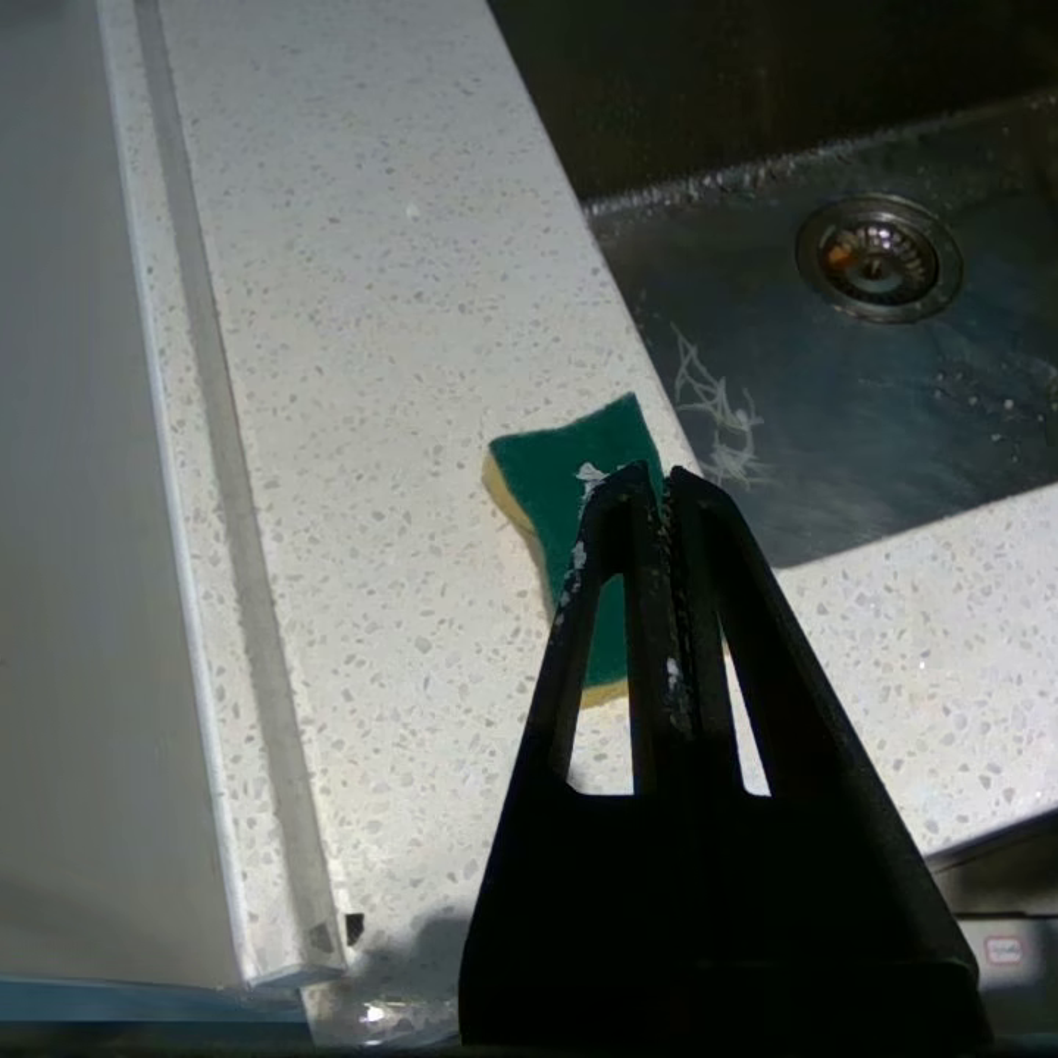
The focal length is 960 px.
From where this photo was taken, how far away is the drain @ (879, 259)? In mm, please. 655 millimeters
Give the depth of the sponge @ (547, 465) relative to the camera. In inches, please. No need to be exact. 12 inches
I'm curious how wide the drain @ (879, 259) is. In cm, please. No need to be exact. 11 centimeters
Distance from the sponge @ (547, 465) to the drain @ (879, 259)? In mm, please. 440 millimeters
